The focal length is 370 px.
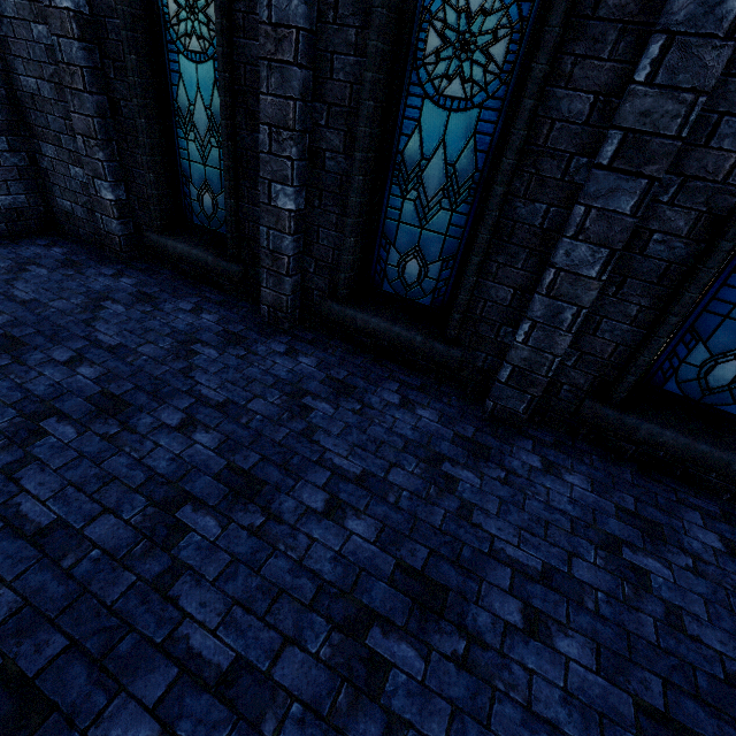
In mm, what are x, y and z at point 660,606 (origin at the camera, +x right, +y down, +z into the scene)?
(2049, 1670, 2576)

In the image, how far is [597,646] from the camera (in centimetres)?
230

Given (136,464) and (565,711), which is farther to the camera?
(136,464)

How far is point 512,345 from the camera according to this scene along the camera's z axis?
3512mm

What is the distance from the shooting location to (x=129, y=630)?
6.53 ft

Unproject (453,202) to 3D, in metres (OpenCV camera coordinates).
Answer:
(0.84, -1.62, 3.61)

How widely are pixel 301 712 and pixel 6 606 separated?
5.54ft

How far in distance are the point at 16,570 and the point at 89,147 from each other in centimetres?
510

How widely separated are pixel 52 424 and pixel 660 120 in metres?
4.94

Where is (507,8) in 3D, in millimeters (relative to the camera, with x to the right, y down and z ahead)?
(1069, -2748, 2814)

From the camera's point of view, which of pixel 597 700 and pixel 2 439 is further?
pixel 2 439

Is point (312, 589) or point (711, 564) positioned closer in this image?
point (312, 589)

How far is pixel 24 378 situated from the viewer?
3.34 metres

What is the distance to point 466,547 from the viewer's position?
2699mm

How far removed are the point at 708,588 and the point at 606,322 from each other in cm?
216

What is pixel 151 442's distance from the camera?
301cm

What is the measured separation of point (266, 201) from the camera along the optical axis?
3.97 m

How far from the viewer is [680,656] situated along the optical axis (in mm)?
2336

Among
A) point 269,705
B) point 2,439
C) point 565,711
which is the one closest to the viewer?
point 269,705

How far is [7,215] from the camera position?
549cm

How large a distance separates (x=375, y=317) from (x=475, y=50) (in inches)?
97.8

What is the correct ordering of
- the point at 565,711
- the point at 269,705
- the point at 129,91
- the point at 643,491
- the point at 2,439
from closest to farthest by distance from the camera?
the point at 269,705, the point at 565,711, the point at 2,439, the point at 643,491, the point at 129,91

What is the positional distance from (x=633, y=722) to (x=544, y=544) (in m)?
1.01
